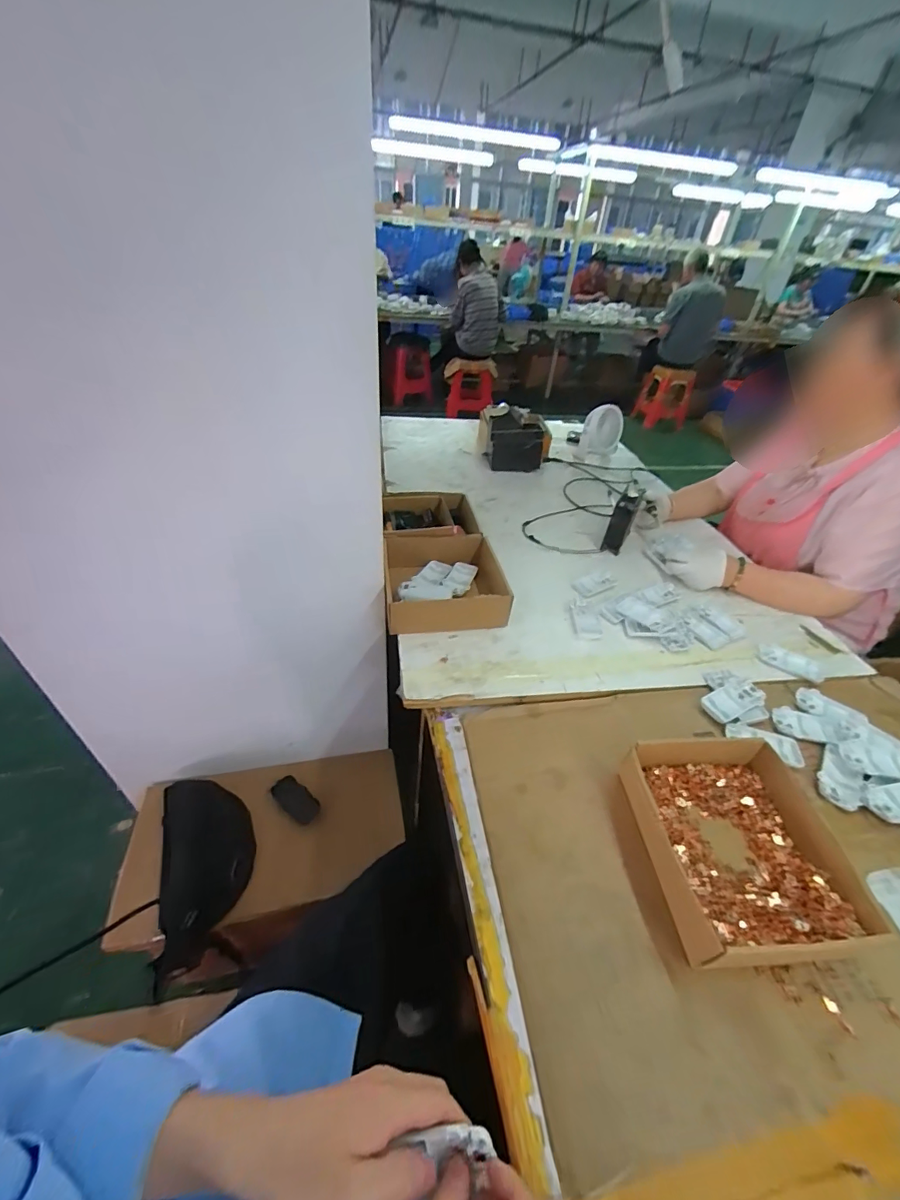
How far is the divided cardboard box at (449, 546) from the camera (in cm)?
89.5
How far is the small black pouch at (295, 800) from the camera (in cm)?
95.0
